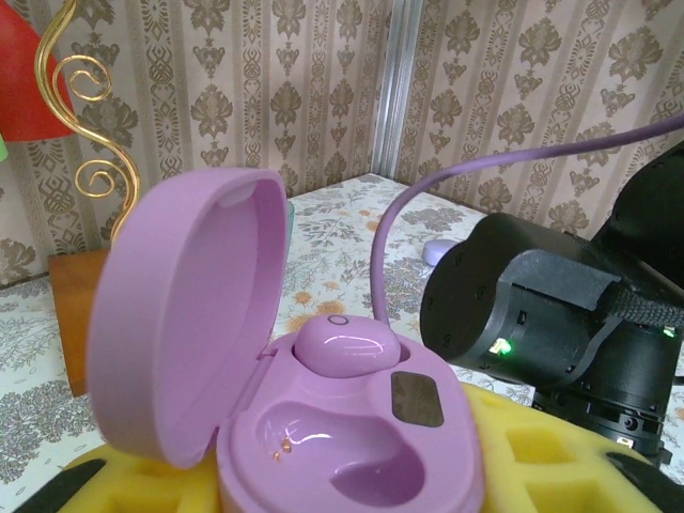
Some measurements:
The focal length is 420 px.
Seen from the camera, of the purple charging case at (353, 426) and point (485, 134) the further one is point (485, 134).
Measured in 3D, the distance from the case lid at (182, 310) to point (654, 148) is 777 millimeters.
The range from the camera to point (165, 62) is 506 millimeters.
The distance from the camera to the case lid at (182, 310) is 62 millimeters.
The camera sees point (232, 222) at a depth of 76 millimeters.
